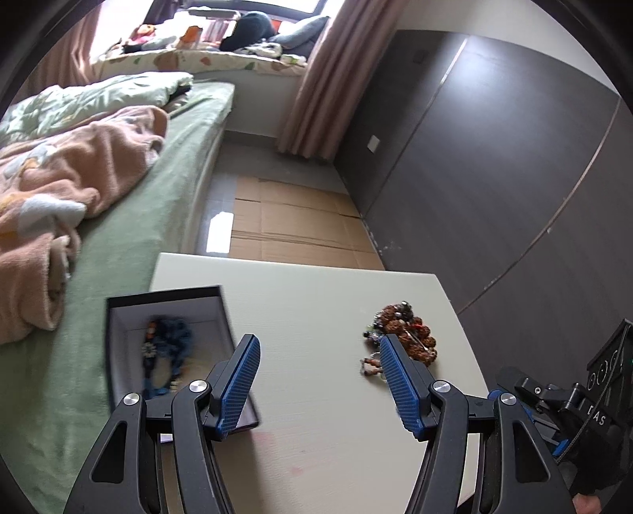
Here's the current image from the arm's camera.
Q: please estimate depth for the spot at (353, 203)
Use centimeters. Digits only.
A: 142.2
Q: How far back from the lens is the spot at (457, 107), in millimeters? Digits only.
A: 673
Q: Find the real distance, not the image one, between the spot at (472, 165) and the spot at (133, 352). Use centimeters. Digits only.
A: 96.6
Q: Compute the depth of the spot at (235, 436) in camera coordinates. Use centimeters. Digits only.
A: 16.6
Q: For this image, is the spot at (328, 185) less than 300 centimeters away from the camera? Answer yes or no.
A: Yes.
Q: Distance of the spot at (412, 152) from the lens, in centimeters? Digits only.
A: 94.0
